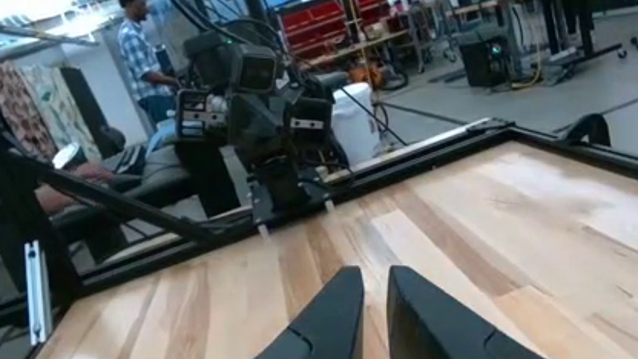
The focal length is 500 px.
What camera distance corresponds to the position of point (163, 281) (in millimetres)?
670

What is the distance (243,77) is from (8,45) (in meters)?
4.944

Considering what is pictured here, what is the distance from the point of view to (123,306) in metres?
0.628

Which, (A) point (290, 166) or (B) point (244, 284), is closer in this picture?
(B) point (244, 284)

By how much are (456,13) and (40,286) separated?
5.322 metres

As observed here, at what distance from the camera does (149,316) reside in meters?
0.572

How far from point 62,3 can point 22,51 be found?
1.866 feet

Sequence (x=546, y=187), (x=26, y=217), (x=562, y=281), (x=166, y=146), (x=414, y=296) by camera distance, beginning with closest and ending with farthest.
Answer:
(x=414, y=296)
(x=562, y=281)
(x=546, y=187)
(x=26, y=217)
(x=166, y=146)

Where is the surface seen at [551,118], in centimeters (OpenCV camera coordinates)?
(167.6, -43.5, 355.6)

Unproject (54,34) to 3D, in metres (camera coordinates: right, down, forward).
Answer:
(-2.437, -1.332, 4.643)

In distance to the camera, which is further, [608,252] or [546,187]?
[546,187]

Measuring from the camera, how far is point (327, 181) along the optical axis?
813 millimetres

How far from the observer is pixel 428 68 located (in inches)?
226.85

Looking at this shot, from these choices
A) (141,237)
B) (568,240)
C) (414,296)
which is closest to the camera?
(414,296)

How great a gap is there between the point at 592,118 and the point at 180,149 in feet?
2.621

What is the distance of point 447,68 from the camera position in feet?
18.877

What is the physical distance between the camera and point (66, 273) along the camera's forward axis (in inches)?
28.92

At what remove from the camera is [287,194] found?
75.9 cm

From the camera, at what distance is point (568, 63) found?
15.751 feet

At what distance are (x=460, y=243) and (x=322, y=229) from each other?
20.8cm

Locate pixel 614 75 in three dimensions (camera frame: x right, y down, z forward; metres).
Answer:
(2.471, -0.864, 4.118)

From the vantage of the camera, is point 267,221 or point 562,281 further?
point 267,221

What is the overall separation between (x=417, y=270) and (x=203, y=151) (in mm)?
729
